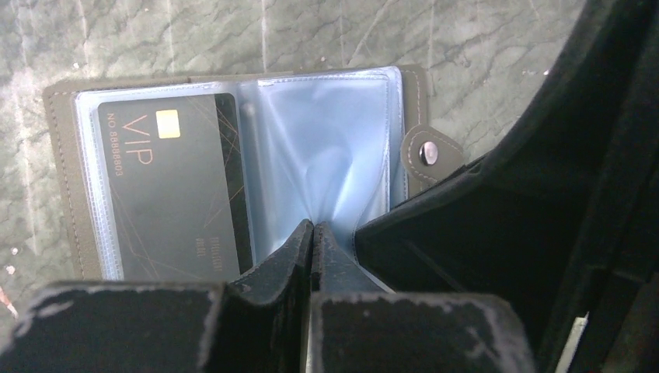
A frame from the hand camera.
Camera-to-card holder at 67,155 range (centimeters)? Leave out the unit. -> 14.3
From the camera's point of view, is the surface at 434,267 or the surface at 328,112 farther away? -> surface at 328,112
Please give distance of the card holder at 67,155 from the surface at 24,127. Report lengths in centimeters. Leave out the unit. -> 2.0
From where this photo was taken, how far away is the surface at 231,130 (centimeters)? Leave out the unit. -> 13.5
